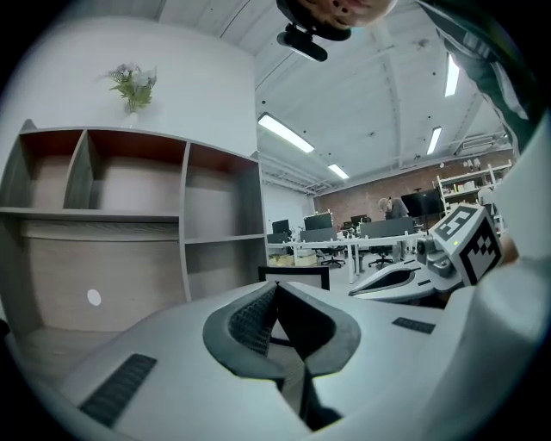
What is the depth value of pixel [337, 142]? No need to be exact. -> 3.8 m
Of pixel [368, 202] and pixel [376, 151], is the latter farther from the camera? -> no
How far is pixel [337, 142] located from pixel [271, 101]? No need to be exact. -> 2.6 m
